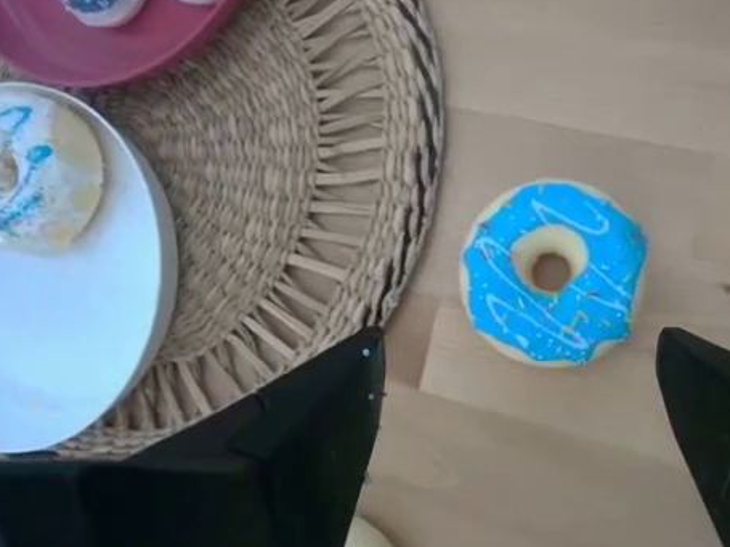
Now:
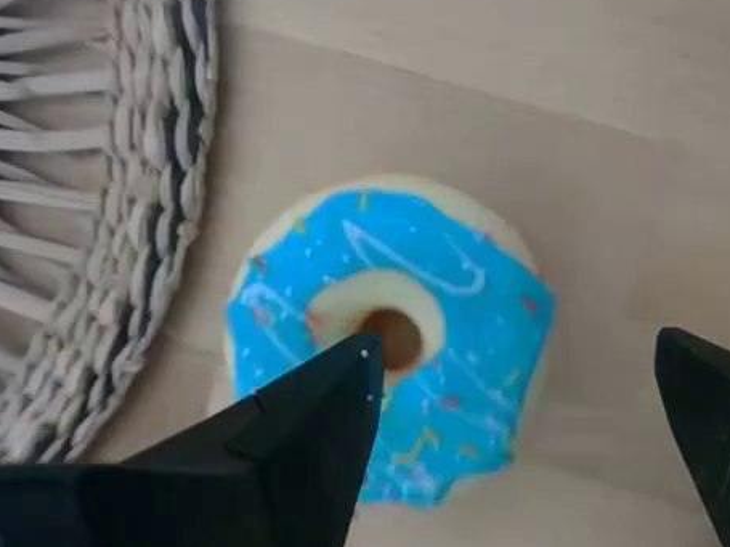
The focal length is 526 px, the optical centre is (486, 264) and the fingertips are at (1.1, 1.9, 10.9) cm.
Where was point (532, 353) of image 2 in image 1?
[638, 264]
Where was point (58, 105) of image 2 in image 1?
[355, 157]
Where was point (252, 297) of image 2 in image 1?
[481, 244]
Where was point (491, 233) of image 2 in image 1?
[610, 201]
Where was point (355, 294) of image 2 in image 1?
[536, 239]
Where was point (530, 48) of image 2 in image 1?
[619, 105]
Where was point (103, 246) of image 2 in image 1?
[376, 234]
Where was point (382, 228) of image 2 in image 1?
[552, 202]
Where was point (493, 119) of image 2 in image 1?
[601, 146]
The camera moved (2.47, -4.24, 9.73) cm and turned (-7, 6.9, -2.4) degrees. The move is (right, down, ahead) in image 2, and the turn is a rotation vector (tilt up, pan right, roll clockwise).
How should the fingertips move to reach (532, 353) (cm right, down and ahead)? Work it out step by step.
In image 1: (638, 264)
Lens distortion: small
With the camera's turn undone = (638, 264) rotated by (7, -6.9, 2.4) degrees = (573, 205)
Parallax in y = 205 - 353 = -148 px
Pixels from centre = 205 - 264 = -59 px
Depth = (focal length * move down - pixels from centre * move ahead) / parallax = (526 * (-4.24) - (-59) * 9.73) / (-148) = (-2230.24 - (-574.07)) / (-148) = -1656.17 / (-148) = 11.2 cm
Right of the camera = (x - centre x) * depth / focal length = (532 - 486) * 11.2 / 526 = 1.0 cm
Down from the camera = (y - centre y) * depth / focal length = (353 - 264) * 11.2 / 526 = 1.9 cm
From the fingertips = (right, down, depth) - fingertips = (1.0, 1.9, 11.2) - (1.1, 1.9, 10.9) = (-0.1, 0.0, 0.3) cm
Between the fingers? yes
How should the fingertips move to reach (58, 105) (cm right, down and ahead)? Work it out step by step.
In image 1: (355, 157)
Lens distortion: small
With the camera's turn undone = (355, 157) rotated by (7, -6.9, 2.4) degrees = (286, 75)
Parallax in x = 286 - 58 = 228 px
Pixels from centre = 286 - 486 = -200 px
Depth = (focal length * move right - pixels from centre * move ahead) / parallax = (526 * 2.47 - (-200) * 9.73) / 228 = (1299.22 - (-1946)) / 228 = 3245.22 / 228 = 14.2 cm
Right of the camera ~ -11.7 cm
Down from the camera ~ -4.4 cm
From the fingertips = (right, down, depth) - fingertips = (-11.7, -4.4, 14.2) - (1.1, 1.9, 10.9) = (-12.8, -6.3, 3.3) cm
Between the fingers? no
